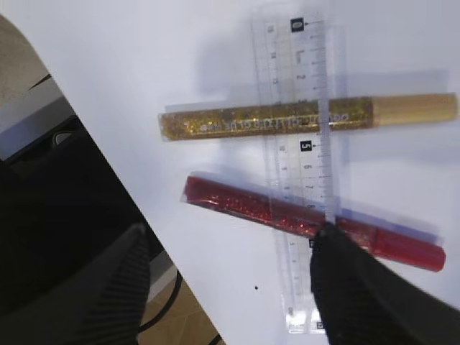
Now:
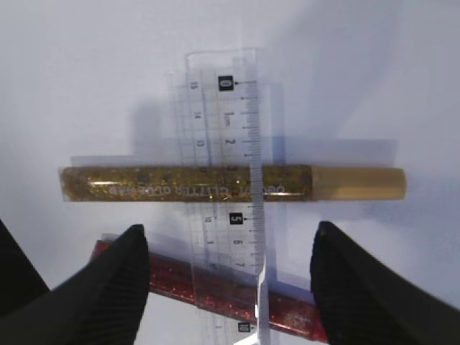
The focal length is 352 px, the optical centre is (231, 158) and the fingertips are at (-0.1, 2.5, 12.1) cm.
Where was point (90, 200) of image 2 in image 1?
[184, 139]
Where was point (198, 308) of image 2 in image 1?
[275, 229]
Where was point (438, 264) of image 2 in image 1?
out of view
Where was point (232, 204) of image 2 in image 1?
[303, 133]
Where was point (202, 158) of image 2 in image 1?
[277, 94]
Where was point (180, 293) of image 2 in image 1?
[259, 216]
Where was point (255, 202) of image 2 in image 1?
[322, 130]
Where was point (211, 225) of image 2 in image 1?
[285, 153]
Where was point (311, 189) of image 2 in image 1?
[372, 115]
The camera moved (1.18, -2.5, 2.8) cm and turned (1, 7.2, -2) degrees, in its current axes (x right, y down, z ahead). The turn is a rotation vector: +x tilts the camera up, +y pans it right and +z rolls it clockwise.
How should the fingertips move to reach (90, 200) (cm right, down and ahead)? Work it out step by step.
In image 1: (184, 139)
Lens distortion: small
Without the rotation = (184, 139) rotated by (-1, -7.2, 2) degrees = (139, 142)
Parallax in y = 142 - 200 = -58 px
Pixels from centre = 142 - 158 = -16 px
Depth = (focal length × move down - pixels from centre × move ahead) / parallax = (352 × (-2.5) - (-16) × 2.8) / (-58) = (-880 - (-44.8)) / (-58) = -835.2 / (-58) = 14.4 cm
Right of the camera = (x - centre x) × depth / focal length = (90 - 231) × 14.4 / 352 = -5.8 cm
Down from the camera = (y - centre y) × depth / focal length = (200 - 158) × 14.4 / 352 = 1.7 cm
Offset = (right, down, depth) - fingertips = (-5.8, 1.7, 14.4) - (-0.1, 2.5, 12.1) = (-5.7, -0.8, 2.3) cm
Between the fingers? no
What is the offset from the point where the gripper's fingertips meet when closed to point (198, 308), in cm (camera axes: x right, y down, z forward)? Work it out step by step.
In image 1: (275, 229)
Lens distortion: small
Without the rotation = (275, 229) rotated by (-1, -7.2, 2) degrees = (228, 236)
Parallax in y = 236 - 308 = -72 px
Pixels from centre = 236 - 158 = 78 px
Depth = (focal length × move down - pixels from centre × move ahead) / parallax = (352 × (-2.5) - 78 × 2.8) / (-72) = (-880 - 218.4) / (-72) = -1098.4 / (-72) = 15.3 cm
Right of the camera = (x - centre x) × depth / focal length = (198 - 231) × 15.3 / 352 = -1.4 cm
Down from the camera = (y - centre y) × depth / focal length = (308 - 158) × 15.3 / 352 = 6.5 cm
Offset = (right, down, depth) - fingertips = (-1.4, 6.5, 15.3) - (-0.1, 2.5, 12.1) = (-1.3, 4.0, 3.2) cm
Between the fingers? no
